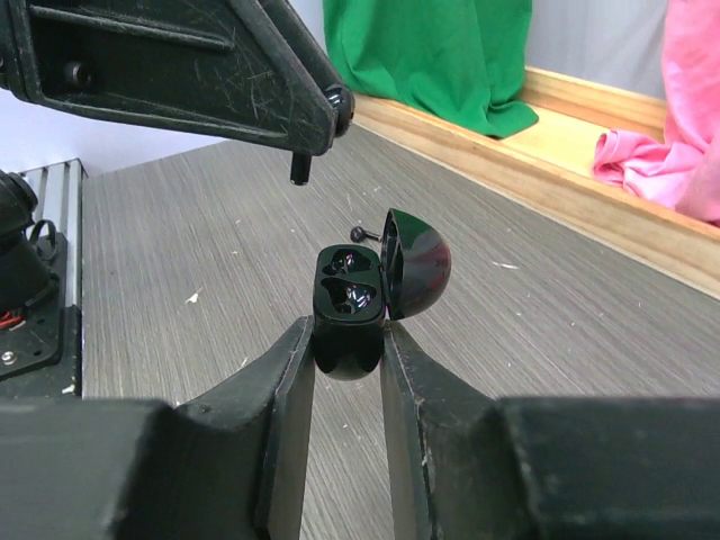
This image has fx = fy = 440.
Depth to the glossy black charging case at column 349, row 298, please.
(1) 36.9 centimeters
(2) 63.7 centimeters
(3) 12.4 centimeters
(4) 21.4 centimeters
(3) 12.4 centimeters
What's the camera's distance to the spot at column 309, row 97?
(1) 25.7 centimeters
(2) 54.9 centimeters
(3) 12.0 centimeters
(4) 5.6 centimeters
(3) 12.0 centimeters
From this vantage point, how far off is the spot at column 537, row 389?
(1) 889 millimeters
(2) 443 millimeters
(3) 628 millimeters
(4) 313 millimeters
(4) 313 millimeters
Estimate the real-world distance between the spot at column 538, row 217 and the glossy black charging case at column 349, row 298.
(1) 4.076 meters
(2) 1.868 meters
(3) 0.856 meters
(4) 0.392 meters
(4) 0.392 meters
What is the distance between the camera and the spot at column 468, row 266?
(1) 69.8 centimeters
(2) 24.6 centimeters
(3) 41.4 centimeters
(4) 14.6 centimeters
(3) 41.4 centimeters
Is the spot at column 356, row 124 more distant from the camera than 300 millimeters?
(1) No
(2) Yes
(2) Yes
